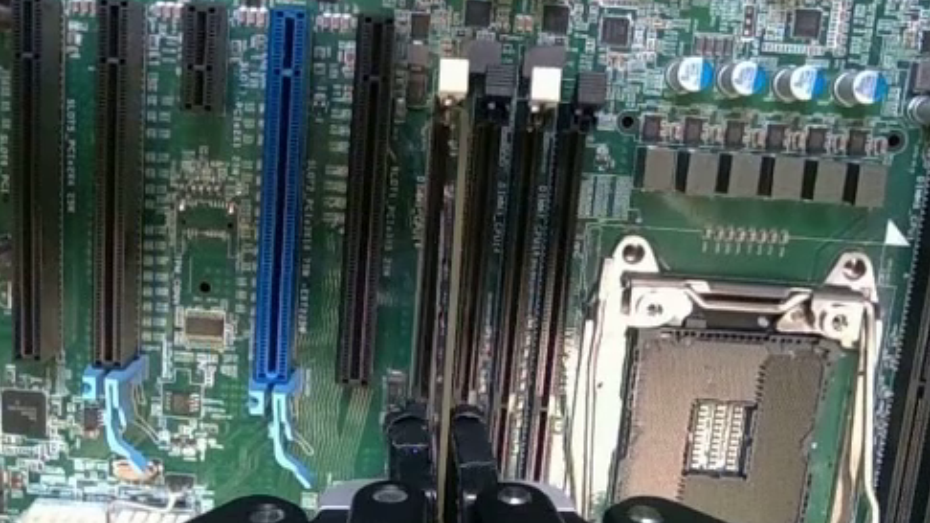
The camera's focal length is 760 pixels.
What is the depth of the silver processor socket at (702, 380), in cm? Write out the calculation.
True size ≈ 7.8 cm
Endpoints: (578, 357), (871, 412)
Apparent size = sqrt((871 - 578)^2 + (412 - 357)^2) = 298 px
Distance = focal length * true size / apparent size = 760 * 7.8 / 298 = 19.9 cm
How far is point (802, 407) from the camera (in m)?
0.19
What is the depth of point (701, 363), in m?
0.19
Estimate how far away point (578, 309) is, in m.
0.19
